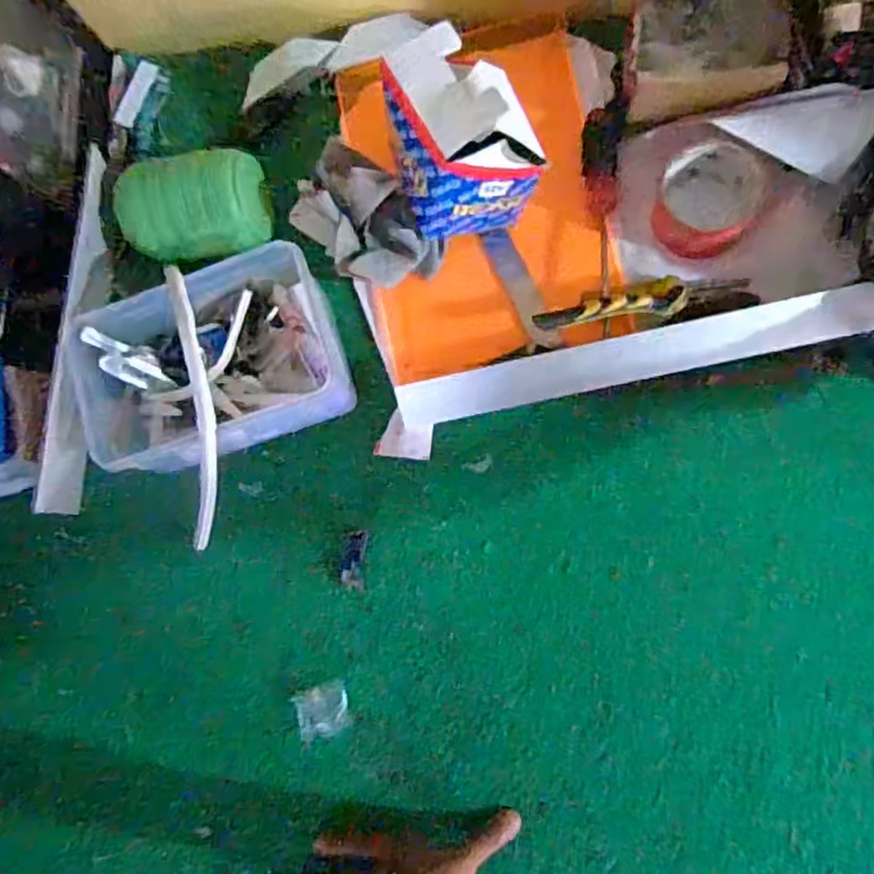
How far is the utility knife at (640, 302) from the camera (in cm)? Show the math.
Opposite edges: (533, 316), (747, 289)
True size across the view ≈ 18.9 cm
Size in pixels = √((747 − 533)² + (316 − 289)²) = 216 px
Focal length ≈ 660 px
Distance = focal length × true size ÷ size in pixels = 660 × 18.9 ÷ 216 = 57.7 cm
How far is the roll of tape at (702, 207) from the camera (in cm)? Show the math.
Opposite edges: (711, 140), (710, 259)
True size across the view ≈ 10.6 cm
Size in pixels = √((711 − 710)² + (259 − 140)²) = 119 px
Distance = focal length × true size ÷ size in pixels = 660 × 10.6 ÷ 119 = 58.8 cm
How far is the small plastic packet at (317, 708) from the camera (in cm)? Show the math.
Opposite edges: (295, 718), (349, 705)
True size across the view ≈ 5.2 cm
Size in pixels = √((349 − 295)² + (718 − 705)²) = 56 px
Distance = focal length × true size ÷ size in pixels = 660 × 5.2 ÷ 56 = 61.3 cm
